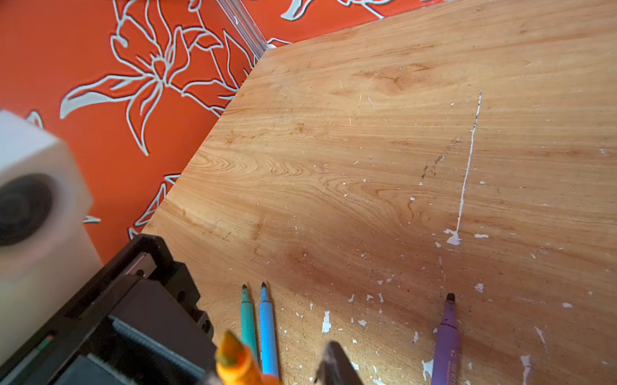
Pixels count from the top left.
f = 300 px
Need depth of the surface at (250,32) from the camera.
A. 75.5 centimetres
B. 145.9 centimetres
A.
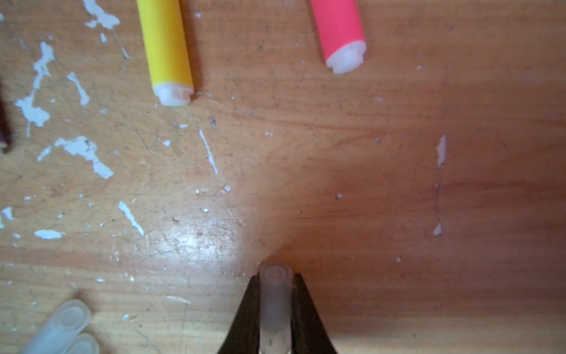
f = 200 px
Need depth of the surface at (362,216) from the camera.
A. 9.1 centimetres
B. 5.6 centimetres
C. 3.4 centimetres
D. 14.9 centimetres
A.
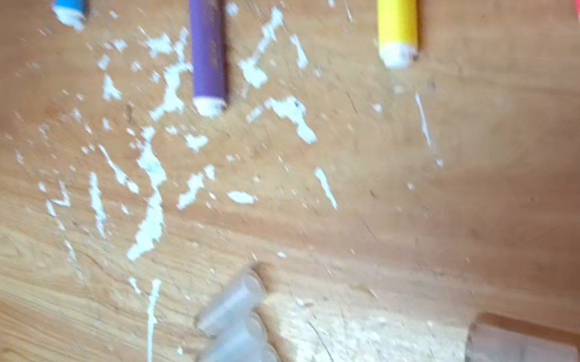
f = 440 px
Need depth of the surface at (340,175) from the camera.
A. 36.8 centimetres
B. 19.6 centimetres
B.
